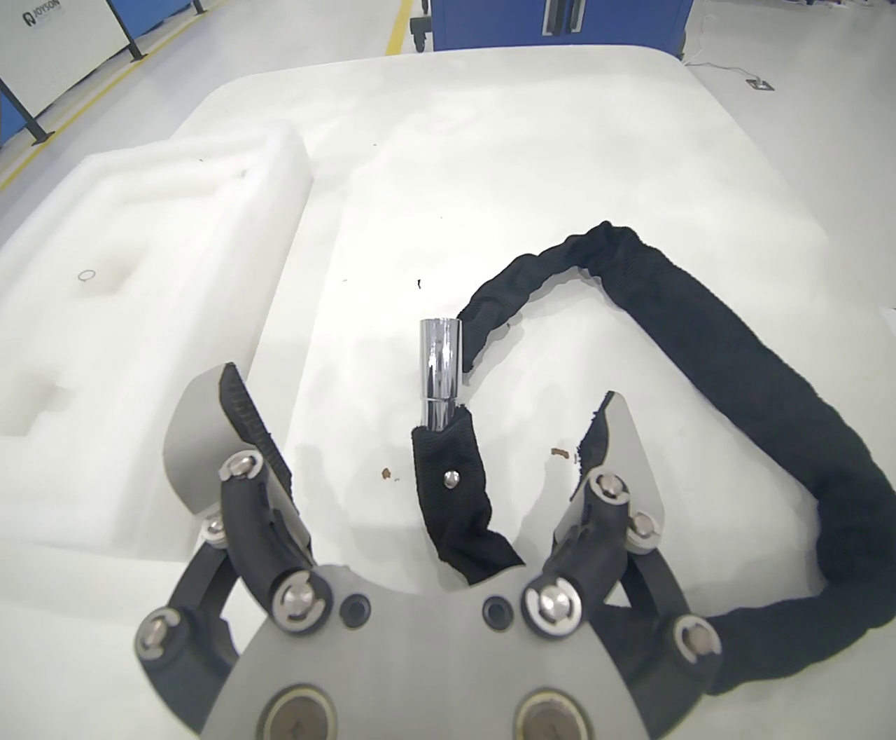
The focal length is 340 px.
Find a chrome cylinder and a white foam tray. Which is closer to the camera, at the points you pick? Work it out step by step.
Chrome cylinder: at (439, 335), depth ≈ 14.2 cm
White foam tray: at (141, 276), depth ≈ 19.8 cm
Comparison: 14.2 < 19.8
Closer to the camera: chrome cylinder
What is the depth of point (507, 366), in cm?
17.9
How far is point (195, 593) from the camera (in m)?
0.072
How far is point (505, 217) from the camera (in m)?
0.241
